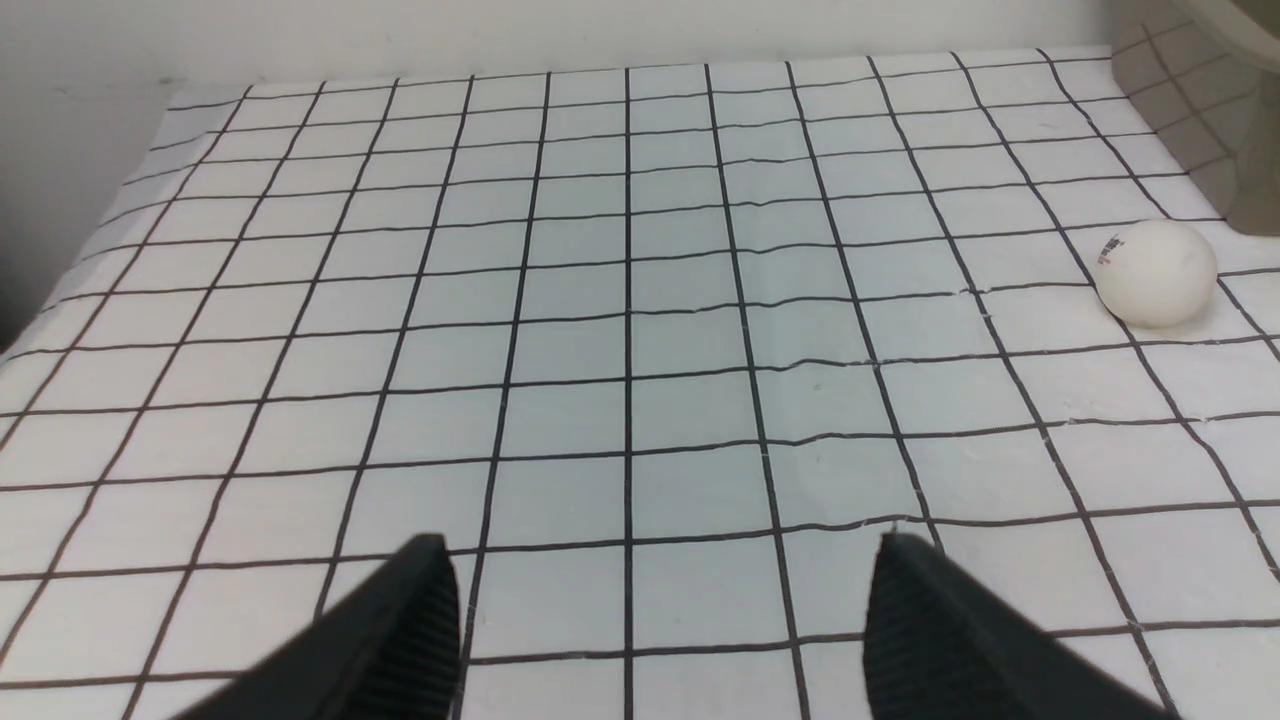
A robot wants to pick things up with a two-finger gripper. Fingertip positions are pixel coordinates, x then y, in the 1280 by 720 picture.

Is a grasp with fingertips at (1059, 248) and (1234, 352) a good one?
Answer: Yes

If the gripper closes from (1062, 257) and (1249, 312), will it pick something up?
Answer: Yes

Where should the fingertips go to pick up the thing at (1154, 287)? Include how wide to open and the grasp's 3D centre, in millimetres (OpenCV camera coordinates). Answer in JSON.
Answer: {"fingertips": [[1057, 274], [1242, 319]], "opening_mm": 64, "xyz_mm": [188, -28, 340]}

